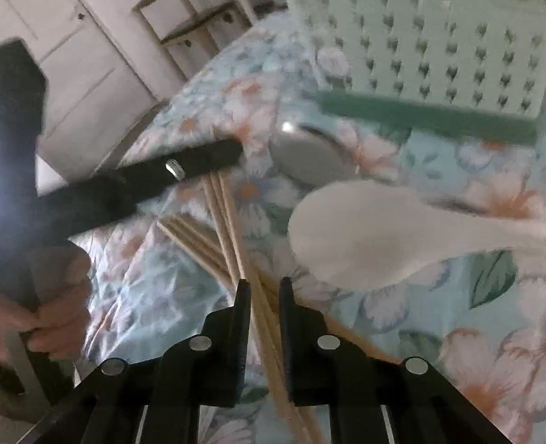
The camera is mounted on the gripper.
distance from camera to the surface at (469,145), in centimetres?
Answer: about 14.8 cm
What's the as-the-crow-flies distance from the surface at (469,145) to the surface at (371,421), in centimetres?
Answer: about 17.3 cm
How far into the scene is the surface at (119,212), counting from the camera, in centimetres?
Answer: about 9.0 cm
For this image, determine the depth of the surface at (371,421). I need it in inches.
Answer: about 2.0 in
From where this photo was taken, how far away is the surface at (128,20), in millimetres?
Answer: about 1202 mm
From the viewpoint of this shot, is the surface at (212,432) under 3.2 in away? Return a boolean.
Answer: false
